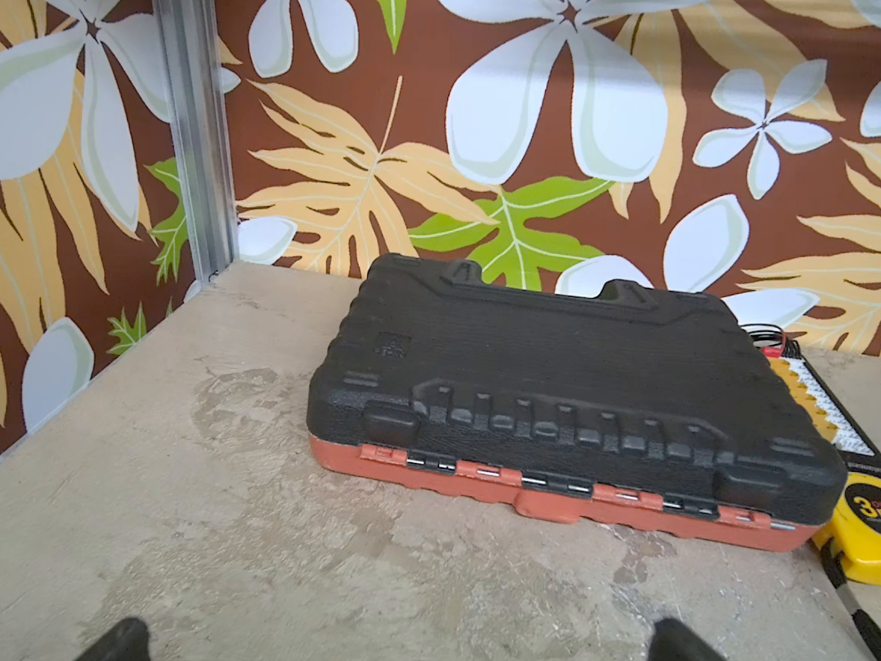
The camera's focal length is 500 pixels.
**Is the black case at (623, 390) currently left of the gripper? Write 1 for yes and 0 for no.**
0

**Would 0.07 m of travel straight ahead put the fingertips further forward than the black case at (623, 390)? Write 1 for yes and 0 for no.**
0

